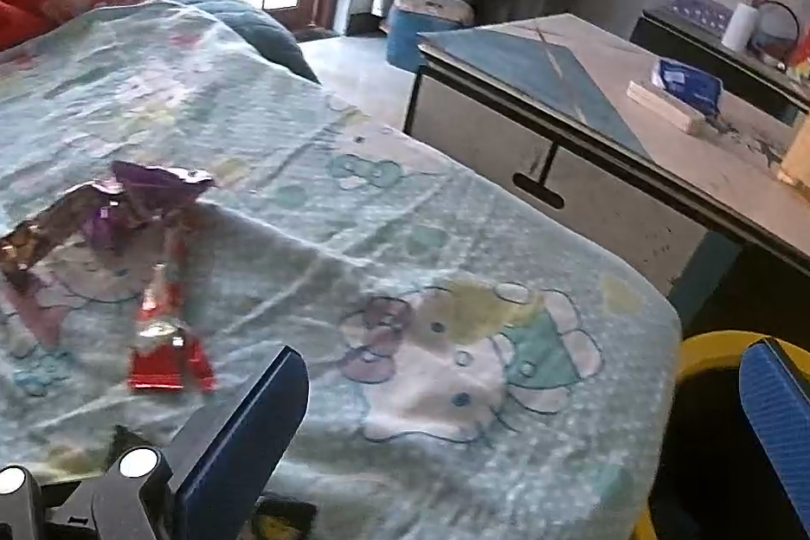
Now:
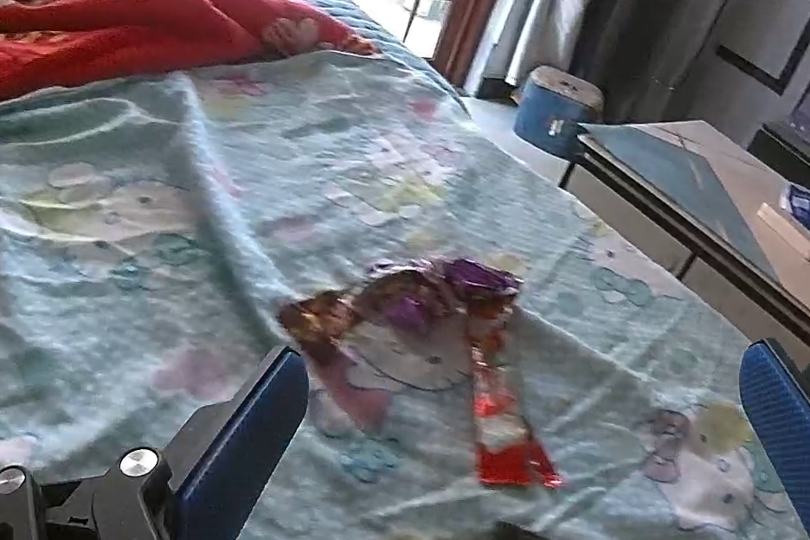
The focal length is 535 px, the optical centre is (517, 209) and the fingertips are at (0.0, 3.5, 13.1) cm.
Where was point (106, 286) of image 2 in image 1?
out of view
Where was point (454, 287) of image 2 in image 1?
[135, 195]
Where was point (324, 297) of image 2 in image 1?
[21, 228]
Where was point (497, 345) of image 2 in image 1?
[174, 246]
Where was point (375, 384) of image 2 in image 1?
[58, 302]
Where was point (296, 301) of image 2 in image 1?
[2, 237]
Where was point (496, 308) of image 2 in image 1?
[171, 208]
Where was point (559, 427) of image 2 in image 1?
[240, 326]
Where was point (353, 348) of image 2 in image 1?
[51, 273]
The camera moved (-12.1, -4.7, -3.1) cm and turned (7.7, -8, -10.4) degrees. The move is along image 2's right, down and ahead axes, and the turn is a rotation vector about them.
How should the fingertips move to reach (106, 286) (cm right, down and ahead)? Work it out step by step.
In image 1: out of view, so can't triangulate
Depth ≈ 19.2 cm
Right of the camera ≈ -19.2 cm
Down from the camera ≈ 3.6 cm
From the fingertips = (right, down, depth) − fingertips = (-19.2, 3.6, 19.2) − (0.0, 3.5, 13.1) = (-19.2, 0.1, 6.1) cm
Between the fingers? no
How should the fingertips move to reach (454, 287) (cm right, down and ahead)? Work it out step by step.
In image 1: (135, 195)
Lens distortion: too large to triangulate
Depth ≈ 27.1 cm
Right of the camera = (x − centre x) × depth ÷ focal length = (454 − 517) × 27.1 ÷ 535 = -3.2 cm
Down from the camera = (y − centre y) × depth ÷ focal length = (287 − 209) × 27.1 ÷ 535 = 4.0 cm
From the fingertips = (right, down, depth) − fingertips = (-3.2, 4.0, 27.1) − (0.0, 3.5, 13.1) = (-3.2, 0.5, 14.0) cm
Between the fingers? no
